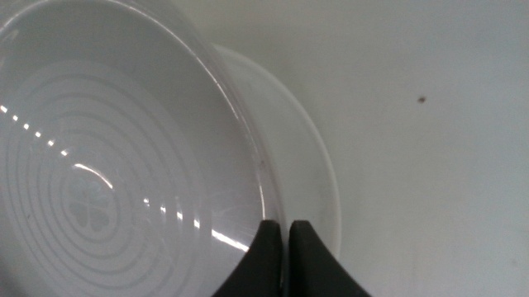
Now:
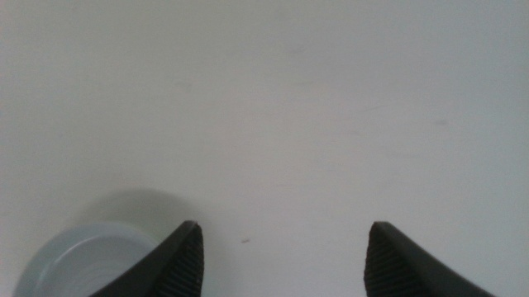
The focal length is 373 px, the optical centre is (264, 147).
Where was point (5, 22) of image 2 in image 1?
out of view
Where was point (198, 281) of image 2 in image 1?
on the gripper
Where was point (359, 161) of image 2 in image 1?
out of view
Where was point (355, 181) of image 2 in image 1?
out of view
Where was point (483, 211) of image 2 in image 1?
out of view
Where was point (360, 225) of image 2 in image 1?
out of view
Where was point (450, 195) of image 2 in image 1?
out of view
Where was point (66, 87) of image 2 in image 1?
out of view
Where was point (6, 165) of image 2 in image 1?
out of view
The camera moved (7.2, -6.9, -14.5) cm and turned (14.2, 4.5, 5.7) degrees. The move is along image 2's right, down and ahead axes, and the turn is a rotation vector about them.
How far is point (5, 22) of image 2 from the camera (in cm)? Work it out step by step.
In image 1: out of view, so can't triangulate
Estimated depth: about 44.3 cm
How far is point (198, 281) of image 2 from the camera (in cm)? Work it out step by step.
In image 1: it moves with the camera, so can't triangulate
Estimated depth: about 12.2 cm
